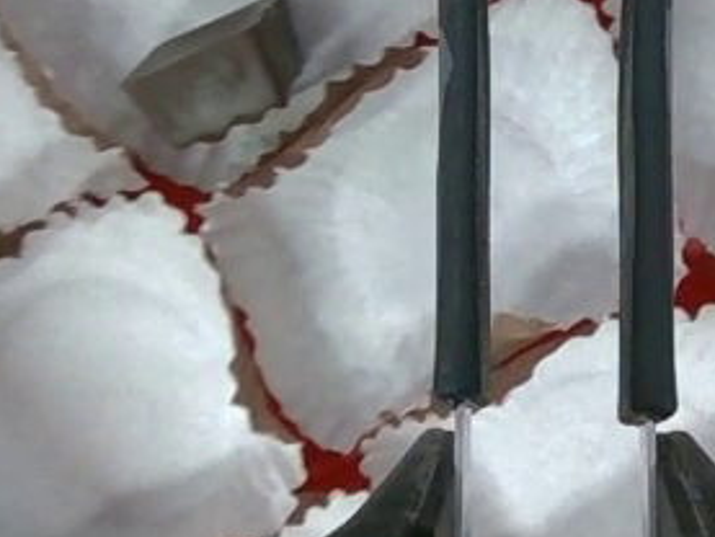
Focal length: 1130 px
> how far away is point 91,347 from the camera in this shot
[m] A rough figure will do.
0.24 m
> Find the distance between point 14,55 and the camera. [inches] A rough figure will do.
8 in
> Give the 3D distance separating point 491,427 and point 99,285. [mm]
83 mm
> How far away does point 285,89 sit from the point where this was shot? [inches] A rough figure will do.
8 in
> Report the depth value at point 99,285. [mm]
238 mm
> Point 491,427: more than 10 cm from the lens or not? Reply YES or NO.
YES
